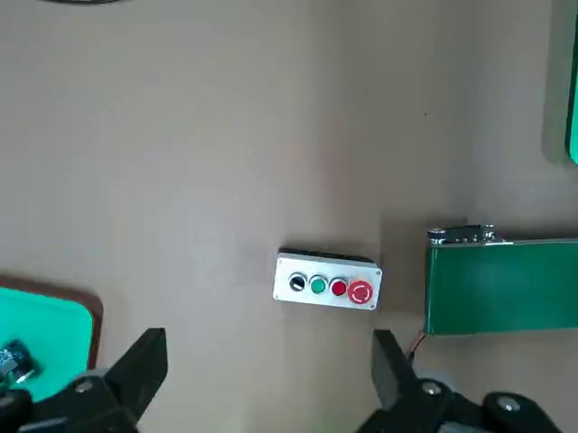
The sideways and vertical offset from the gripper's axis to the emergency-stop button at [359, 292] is 0.110 m right and 0.110 m down.
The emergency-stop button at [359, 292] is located 0.414 m from the end effector's fingertips.
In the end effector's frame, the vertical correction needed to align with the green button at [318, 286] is 0.102 m down.
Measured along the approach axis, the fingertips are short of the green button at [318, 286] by 0.390 m.
